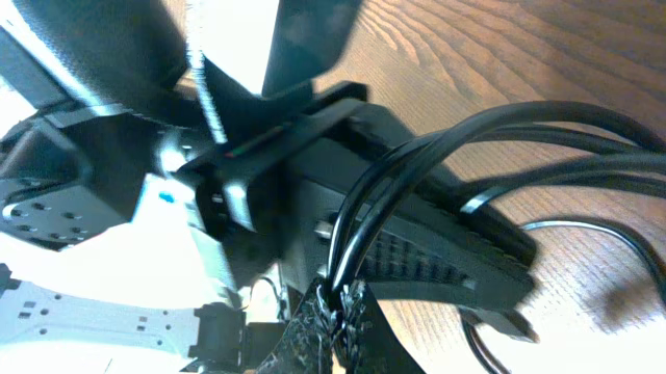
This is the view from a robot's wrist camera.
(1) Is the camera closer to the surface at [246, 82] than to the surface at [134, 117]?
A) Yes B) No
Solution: A
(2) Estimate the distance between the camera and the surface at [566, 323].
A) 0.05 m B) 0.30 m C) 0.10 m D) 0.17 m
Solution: D
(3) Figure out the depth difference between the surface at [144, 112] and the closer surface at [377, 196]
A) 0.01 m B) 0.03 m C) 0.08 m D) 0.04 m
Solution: D
